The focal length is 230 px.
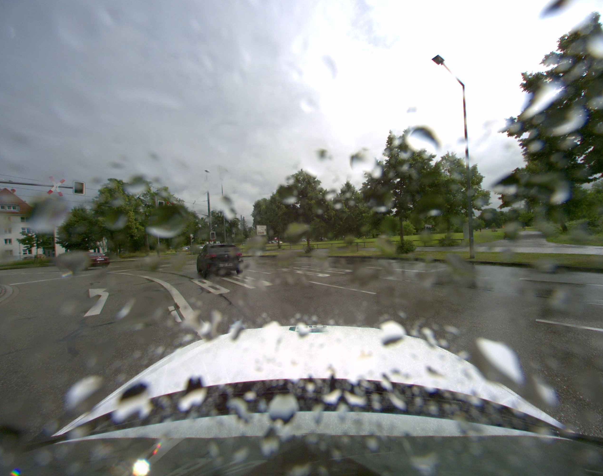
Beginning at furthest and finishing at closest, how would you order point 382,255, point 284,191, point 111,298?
point 284,191
point 382,255
point 111,298

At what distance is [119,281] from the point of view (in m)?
10.8

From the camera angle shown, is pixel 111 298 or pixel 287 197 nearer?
pixel 111 298

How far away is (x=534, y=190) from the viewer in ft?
37.0

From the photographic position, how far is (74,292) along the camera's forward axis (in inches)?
333

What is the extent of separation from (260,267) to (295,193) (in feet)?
47.0

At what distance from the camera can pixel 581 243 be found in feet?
50.3

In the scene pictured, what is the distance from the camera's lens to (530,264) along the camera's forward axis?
9.66 m

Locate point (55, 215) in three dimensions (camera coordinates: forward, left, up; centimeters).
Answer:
(6339, 6627, 589)

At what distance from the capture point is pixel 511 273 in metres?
8.28

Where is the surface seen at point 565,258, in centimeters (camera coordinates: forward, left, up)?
(1039, -1207, -93)

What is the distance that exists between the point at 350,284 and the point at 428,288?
2249 millimetres

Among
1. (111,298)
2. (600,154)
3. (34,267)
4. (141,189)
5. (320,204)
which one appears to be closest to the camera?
(111,298)

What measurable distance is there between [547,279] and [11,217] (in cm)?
9358

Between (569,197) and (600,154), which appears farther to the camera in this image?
(569,197)

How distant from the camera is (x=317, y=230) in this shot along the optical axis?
69652mm

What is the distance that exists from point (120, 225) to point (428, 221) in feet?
129

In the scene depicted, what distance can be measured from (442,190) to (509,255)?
5486mm

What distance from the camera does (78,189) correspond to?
1720cm

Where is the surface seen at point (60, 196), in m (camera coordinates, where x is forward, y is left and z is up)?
(16.58, 16.98, 2.89)

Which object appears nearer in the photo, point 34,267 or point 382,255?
point 382,255

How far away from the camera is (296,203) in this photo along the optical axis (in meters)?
23.6

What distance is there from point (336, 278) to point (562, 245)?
17600mm
